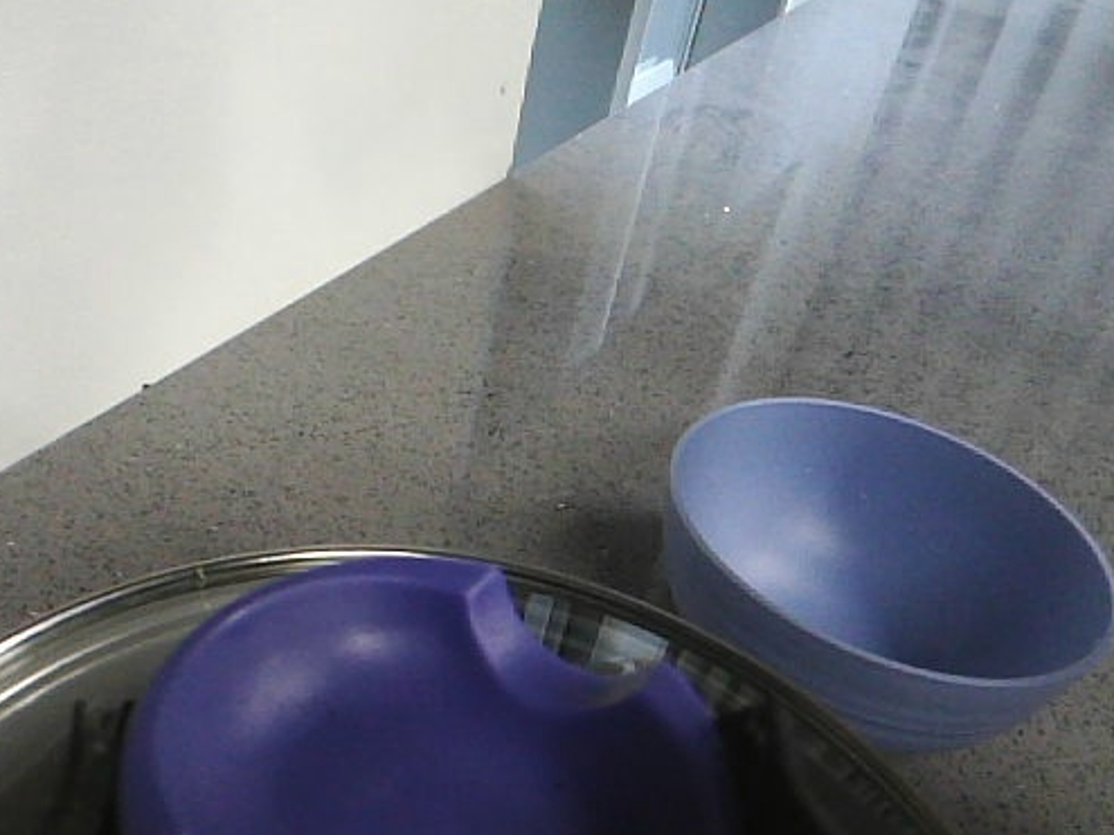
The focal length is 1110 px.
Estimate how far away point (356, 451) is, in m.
0.483
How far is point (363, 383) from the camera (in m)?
0.526
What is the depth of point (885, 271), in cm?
71.1
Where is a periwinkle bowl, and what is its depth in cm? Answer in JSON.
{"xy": [847, 541], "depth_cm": 42.7}
